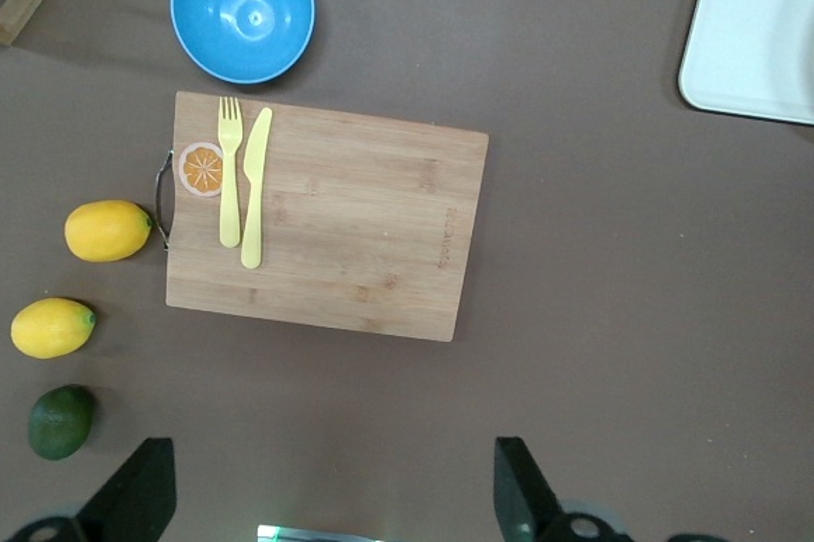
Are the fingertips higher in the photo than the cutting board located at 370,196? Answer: No.
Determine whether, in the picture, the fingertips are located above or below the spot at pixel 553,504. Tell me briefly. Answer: In the picture, the fingertips are above the spot at pixel 553,504.
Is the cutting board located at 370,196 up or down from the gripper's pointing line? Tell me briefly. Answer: It's up in the gripper's frame.
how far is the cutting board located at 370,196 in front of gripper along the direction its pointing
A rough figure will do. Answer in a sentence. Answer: Projected onto the approach axis, the distance from the fingertips to the cutting board located at 370,196 comes to 43 centimeters.
